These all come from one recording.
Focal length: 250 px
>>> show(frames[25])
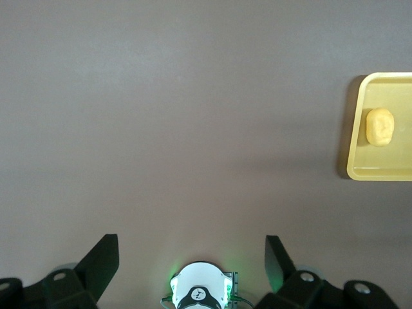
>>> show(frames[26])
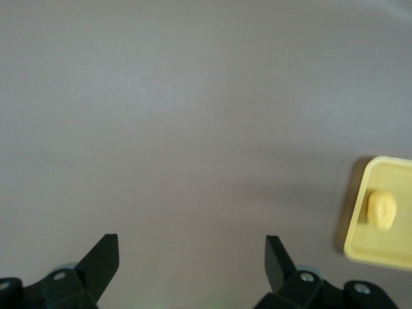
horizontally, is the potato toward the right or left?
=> right
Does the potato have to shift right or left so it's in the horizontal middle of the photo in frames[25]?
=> left
